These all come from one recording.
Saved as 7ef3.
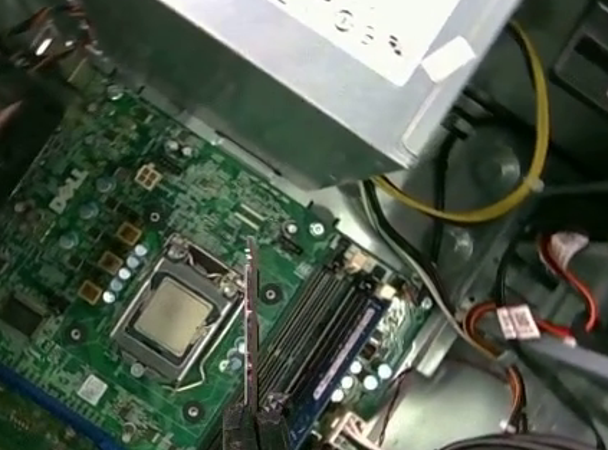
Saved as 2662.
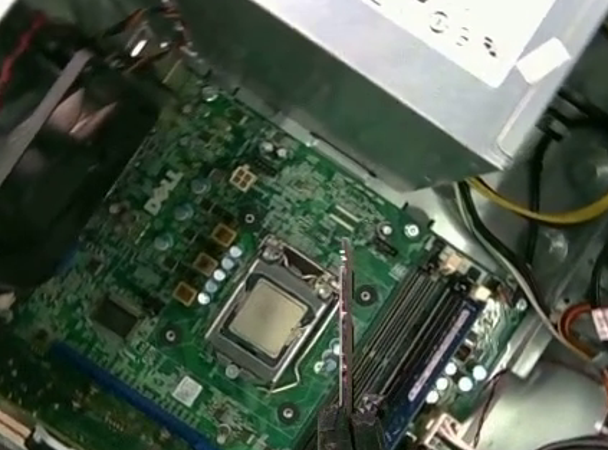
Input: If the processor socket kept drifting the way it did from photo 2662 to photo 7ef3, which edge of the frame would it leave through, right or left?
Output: Left
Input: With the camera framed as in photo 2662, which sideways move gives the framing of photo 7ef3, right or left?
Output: Right
